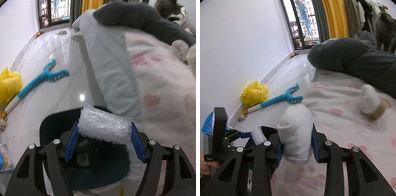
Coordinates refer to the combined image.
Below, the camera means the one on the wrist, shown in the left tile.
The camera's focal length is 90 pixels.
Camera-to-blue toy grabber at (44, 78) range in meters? Around 0.631m.
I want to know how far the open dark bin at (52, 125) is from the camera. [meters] Around 0.236m.
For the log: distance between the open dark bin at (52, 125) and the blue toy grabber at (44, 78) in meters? Around 0.539m.
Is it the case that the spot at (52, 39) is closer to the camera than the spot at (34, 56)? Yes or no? No.
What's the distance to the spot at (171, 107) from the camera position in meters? Around 0.108m.
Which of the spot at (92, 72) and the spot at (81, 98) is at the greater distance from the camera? The spot at (92, 72).
